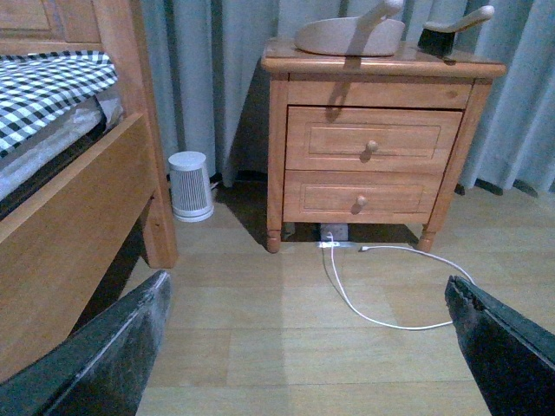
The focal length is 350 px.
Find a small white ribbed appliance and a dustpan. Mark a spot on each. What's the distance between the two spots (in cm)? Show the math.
Small white ribbed appliance: pixel (192, 195), depth ≈ 99.0 cm
Dustpan: pixel (368, 35), depth ≈ 66.7 cm
Offset in the image plane ≈ 51.4 cm
Depth offset = 99.0 − 66.7 = 32.3 cm
Straight-line distance = √(offset in the image plane² + depth offset²) = √(51.4² + 32.3²) = 60.7 cm
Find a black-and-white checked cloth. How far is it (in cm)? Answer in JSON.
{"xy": [41, 84], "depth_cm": 44.5}
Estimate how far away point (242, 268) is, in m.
0.908
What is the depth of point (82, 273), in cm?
43.5
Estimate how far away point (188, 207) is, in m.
1.005
